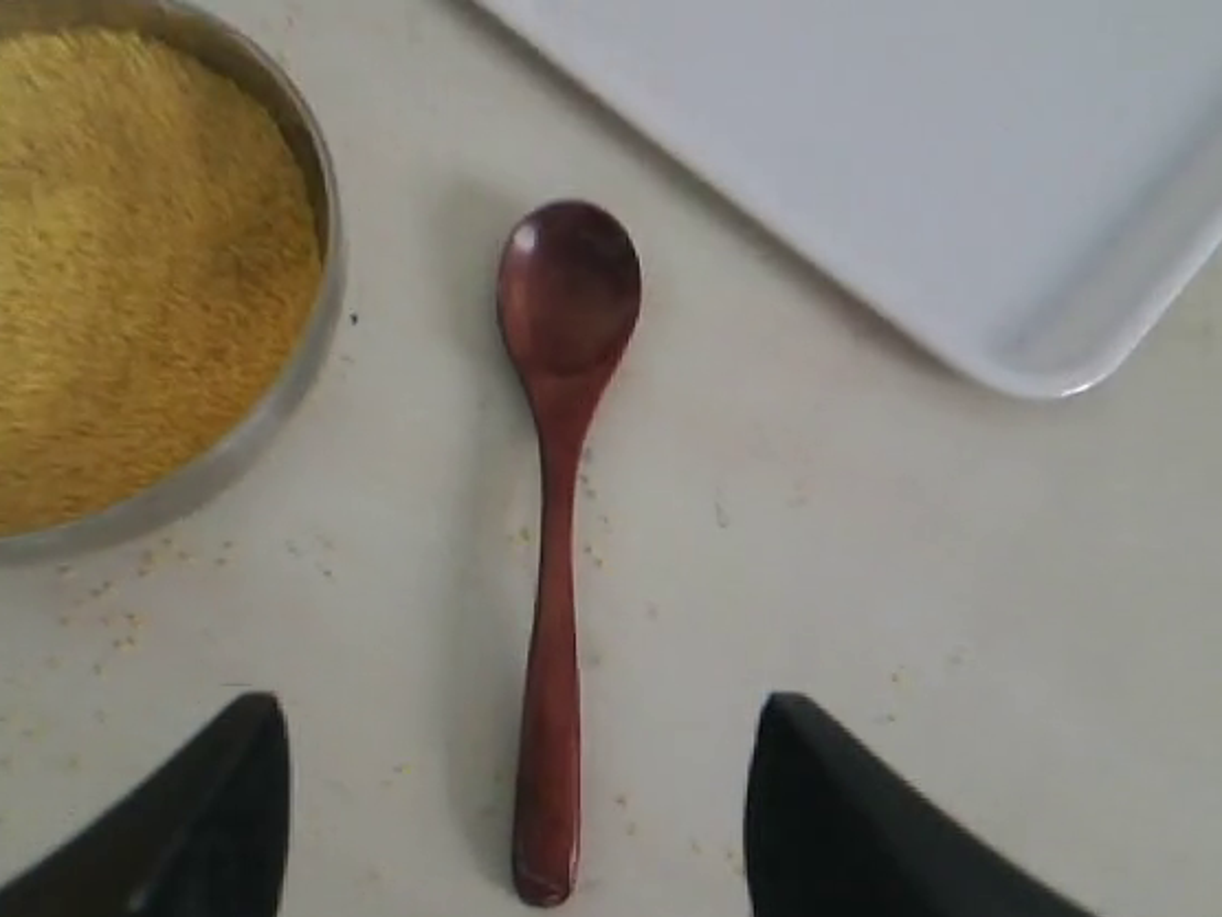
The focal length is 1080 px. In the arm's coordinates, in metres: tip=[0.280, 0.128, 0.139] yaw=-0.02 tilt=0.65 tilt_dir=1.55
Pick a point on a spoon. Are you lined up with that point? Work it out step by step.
Spoon: pixel (570, 273)
Spot straight below the gripper: (510, 792)
Gap right in the image ≈ 0.013 m
Gap up in the image ≈ 0.135 m
Image right, in the arm's axes = (cos(yaw), sin(yaw)) = (cos(-0.02), sin(-0.02)) = (1.000, -0.020)
Image up, in the arm's axes = (-sin(yaw), cos(yaw)) = (0.020, 1.000)
Move = gap right · image right + gap up · image up = 0.013 · (1.000, -0.020) + 0.135 · (0.020, 1.000) = (0.016, 0.135) m
Goal = tip + move = (0.280, 0.128) + (0.016, 0.135) = (0.296, 0.263) m
Length of the move = √(0.016² + 0.135²) = 0.136 m
Lined up (within 0.02 m)? 0.136 ≥ 0.02, so no
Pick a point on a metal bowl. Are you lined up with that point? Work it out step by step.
Metal bowl: pixel (130, 517)
Spot straight below the gripper: (510, 792)
Gap right in the image ≈ -0.080 m
Gap up in the image ≈ 0.052 m
Image right, in the arm's axes = (cos(yaw), sin(yaw)) = (cos(-0.02), sin(-0.02)) = (1.000, -0.020)
Image up, in the arm's axes = (-sin(yaw), cos(yaw)) = (0.020, 1.000)
Move = gap right · image right + gap up · image up = -0.080 · (1.000, -0.020) + 0.052 · (0.020, 1.000) = (-0.079, 0.054) m
Goal = tip + move = (0.280, 0.128) + (-0.079, 0.054) = (0.201, 0.182) m
Length of the move = √((-0.079)² + 0.054²) = 0.096 m
Lined up (within 0.02 m)? 0.096 ≥ 0.02, so no
